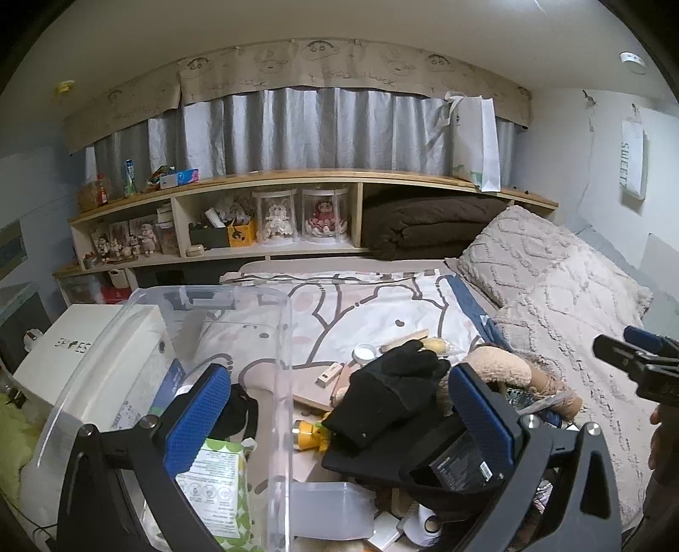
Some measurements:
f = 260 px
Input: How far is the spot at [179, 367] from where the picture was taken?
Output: The depth is 44 cm.
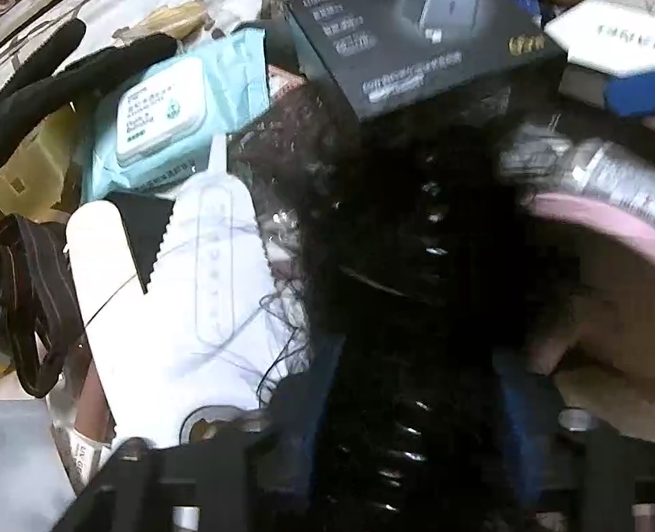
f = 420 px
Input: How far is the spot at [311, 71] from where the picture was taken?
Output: The depth is 19 cm.
